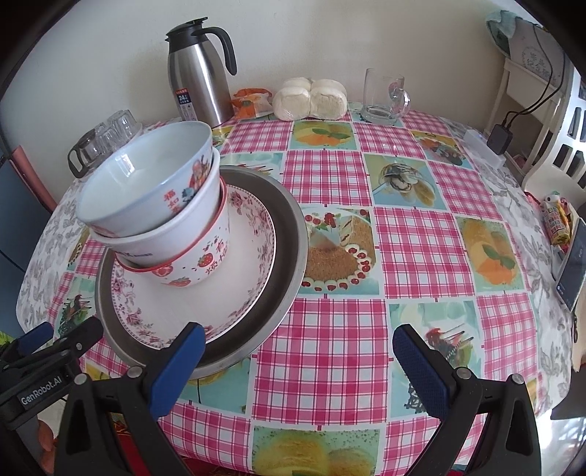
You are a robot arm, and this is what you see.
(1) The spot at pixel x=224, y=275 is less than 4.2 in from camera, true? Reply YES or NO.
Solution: NO
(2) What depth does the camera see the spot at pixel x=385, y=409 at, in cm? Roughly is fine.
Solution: ~16 cm
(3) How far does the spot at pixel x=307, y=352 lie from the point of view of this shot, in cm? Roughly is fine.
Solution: ~19 cm
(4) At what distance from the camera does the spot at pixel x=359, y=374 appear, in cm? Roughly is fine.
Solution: ~18 cm
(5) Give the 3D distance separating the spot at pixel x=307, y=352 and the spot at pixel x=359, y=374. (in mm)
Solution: ~53 mm
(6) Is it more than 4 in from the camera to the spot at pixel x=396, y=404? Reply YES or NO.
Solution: YES
